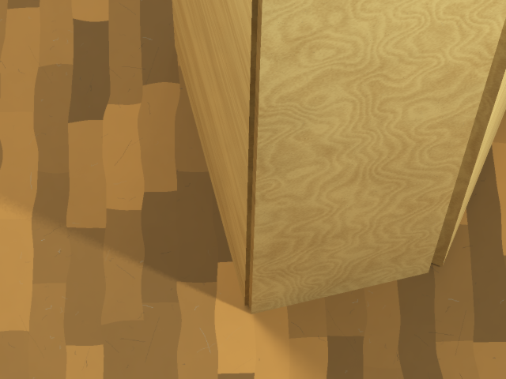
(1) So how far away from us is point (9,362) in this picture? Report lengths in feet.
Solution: 4.4
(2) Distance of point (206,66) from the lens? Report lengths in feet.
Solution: 4.1
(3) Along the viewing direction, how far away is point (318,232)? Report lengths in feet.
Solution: 4.1
